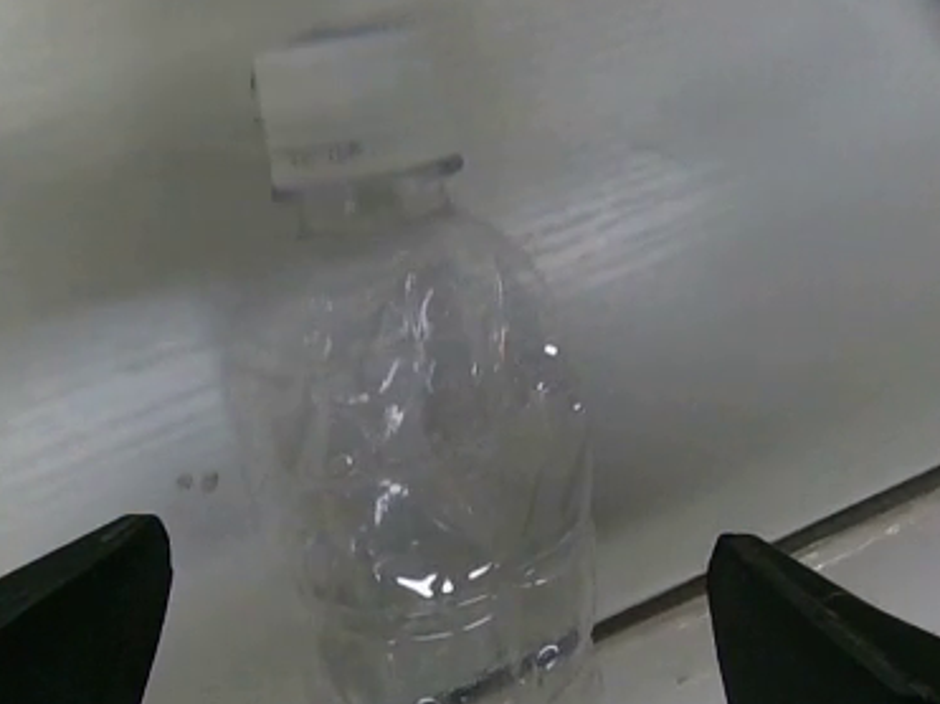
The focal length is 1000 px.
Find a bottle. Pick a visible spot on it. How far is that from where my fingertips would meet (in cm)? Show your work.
Where the fingertips would meet: pixel (433, 543), depth ≈ 14.9 cm
Bottle: pixel (404, 391), depth ≈ 21.5 cm
Forward = object depth - fingertip depth = 21.5 - 14.9 = 6.6 cm
Right of the fingertips ≈ -0.9 cm
Down from the fingertips ≈ -2.6 cm
Total distance = √(forward² + right² + down²) = √(6.6² + (-0.9)² + (-2.6)²) = 7.2 cm
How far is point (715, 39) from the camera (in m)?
0.205
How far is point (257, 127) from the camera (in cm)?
18.3
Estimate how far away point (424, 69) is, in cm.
18.8
